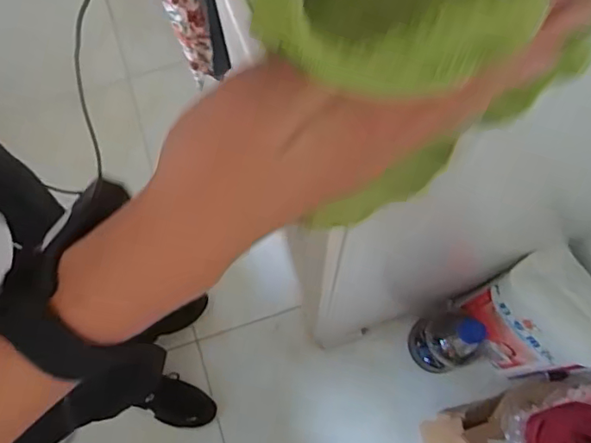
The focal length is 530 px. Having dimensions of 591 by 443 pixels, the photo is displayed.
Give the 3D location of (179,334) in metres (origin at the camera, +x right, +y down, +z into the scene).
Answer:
(-0.267, 0.261, 1.212)

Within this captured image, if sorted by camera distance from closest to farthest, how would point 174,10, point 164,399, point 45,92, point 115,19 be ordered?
point 174,10, point 164,399, point 115,19, point 45,92

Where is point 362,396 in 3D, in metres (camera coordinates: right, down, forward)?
(0.152, 0.396, 1.195)

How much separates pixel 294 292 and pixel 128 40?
87.5cm

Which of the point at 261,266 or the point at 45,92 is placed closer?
the point at 261,266

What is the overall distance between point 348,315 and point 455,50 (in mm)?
1113

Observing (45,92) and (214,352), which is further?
(45,92)

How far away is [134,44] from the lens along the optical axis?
59.25 inches

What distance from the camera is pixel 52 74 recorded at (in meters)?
1.672

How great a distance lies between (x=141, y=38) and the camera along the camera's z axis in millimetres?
1506

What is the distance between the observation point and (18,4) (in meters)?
1.644

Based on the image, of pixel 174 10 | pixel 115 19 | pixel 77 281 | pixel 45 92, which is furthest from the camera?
pixel 45 92

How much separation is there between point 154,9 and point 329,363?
1.081 m

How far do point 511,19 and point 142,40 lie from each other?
59.65 inches

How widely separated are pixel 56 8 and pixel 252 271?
1120 millimetres

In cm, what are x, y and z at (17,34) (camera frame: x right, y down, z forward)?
(-85.9, -57.7, 163.3)

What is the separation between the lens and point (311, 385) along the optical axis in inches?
48.35

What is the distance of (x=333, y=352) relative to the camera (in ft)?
4.014

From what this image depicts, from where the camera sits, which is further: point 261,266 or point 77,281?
point 261,266

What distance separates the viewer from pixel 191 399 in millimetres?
1162

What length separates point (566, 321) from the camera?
0.865m

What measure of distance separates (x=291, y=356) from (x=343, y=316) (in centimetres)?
15.4

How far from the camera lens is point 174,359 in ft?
3.917
